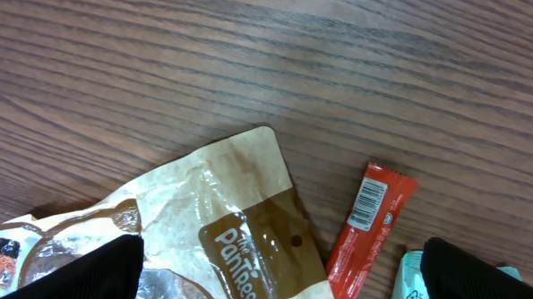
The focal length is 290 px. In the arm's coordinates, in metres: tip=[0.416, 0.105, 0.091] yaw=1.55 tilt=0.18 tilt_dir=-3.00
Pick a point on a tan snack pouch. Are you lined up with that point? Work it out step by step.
Tan snack pouch: pixel (210, 208)
Spot straight below the gripper: (289, 163)
Offset right in the picture ≈ -0.047 m
Offset up in the picture ≈ -0.021 m
Picture right, in the arm's axes = (cos(yaw), sin(yaw)) = (cos(1.55), sin(1.55)) = (0.021, 1.000)
Picture up, in the arm's axes = (-sin(yaw), cos(yaw)) = (-1.000, 0.021)
Move = offset right * picture right + offset up * picture up = -0.047 * (0.021, 1.000) + (-0.021) * (-1.000, 0.021) = (0.020, -0.047) m
Goal = tip + move = (0.416, 0.105) + (0.020, -0.047) = (0.436, 0.058) m
Distance to move = sqrt(0.020^2 + (-0.047)^2) = 0.051 m
Lined up (within 0.02 m)? 0.051 >= 0.02, so no
